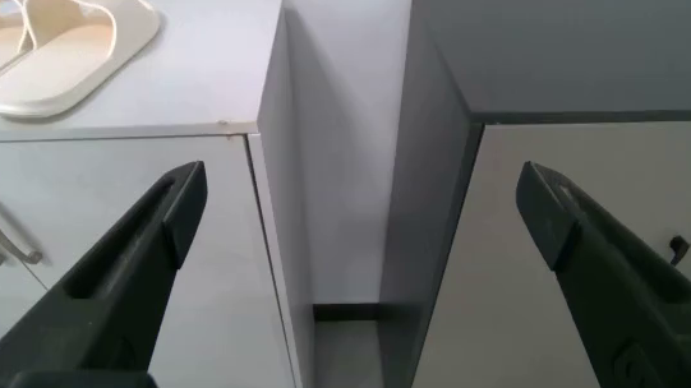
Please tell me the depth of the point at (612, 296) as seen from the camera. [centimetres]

Around 8.5 centimetres.

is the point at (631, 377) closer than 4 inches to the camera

Yep.

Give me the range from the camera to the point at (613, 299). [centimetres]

Around 8.4 centimetres.

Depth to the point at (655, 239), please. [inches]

Around 19.8 inches.

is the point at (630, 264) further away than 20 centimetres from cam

Nope.

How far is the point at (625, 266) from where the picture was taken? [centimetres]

Around 8.5 centimetres.

